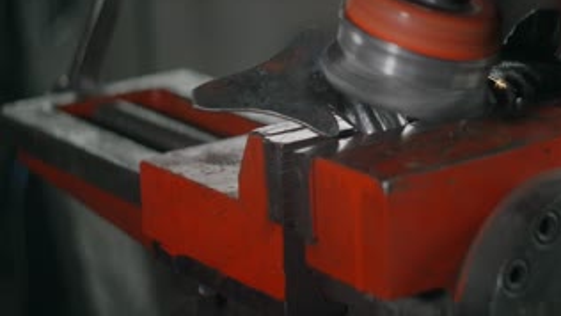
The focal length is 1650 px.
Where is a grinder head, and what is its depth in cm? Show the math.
Position in the image: (414, 45)
Edge pixels: (341, 23), (490, 66)
Size in the image = √((490 − 341)² + (66 − 23)²) = 155 px
Actual size ≈ 7.4 cm
Depth = focal length × actual size ÷ size in the image = 1650 × 7.4 ÷ 155 = 78.8 cm
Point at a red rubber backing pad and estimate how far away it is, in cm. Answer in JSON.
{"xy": [421, 18], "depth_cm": 77.0}
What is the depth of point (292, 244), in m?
0.792
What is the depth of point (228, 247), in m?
0.835
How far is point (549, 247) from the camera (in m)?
0.752
